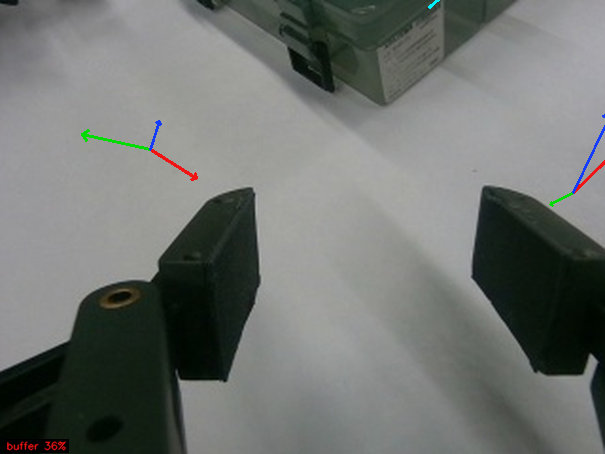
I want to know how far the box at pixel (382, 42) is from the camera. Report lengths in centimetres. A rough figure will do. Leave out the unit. 15
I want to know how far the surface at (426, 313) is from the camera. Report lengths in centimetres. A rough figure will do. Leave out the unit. 13
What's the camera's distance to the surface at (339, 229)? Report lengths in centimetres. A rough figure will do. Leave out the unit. 15
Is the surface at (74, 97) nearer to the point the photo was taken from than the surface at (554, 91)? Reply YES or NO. NO.
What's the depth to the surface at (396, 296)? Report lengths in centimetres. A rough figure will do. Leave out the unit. 13
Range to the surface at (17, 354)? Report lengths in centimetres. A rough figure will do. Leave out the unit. 17
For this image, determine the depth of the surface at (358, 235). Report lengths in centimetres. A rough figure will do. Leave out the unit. 15
